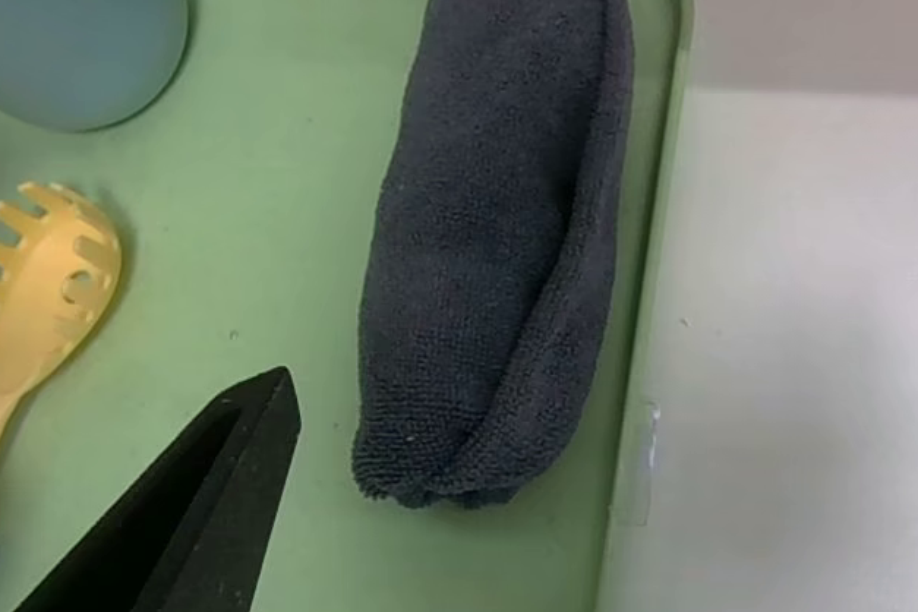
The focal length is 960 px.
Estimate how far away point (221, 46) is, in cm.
28.1
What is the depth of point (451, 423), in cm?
19.4
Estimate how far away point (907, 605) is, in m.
0.22
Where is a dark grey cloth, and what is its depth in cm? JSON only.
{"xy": [485, 306], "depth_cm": 19.6}
